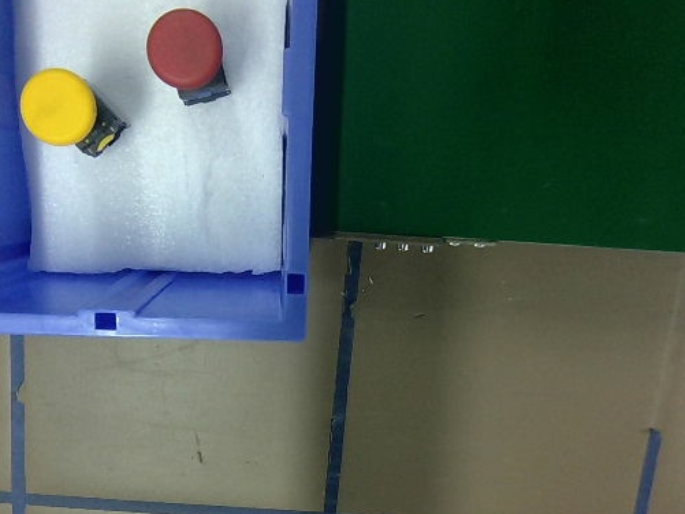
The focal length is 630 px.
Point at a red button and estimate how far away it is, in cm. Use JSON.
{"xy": [182, 48], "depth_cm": 31.9}
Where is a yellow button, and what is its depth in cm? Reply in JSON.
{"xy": [58, 105], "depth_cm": 32.5}
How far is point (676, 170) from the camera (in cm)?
36.9
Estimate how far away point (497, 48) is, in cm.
35.6
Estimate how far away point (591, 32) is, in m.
0.35
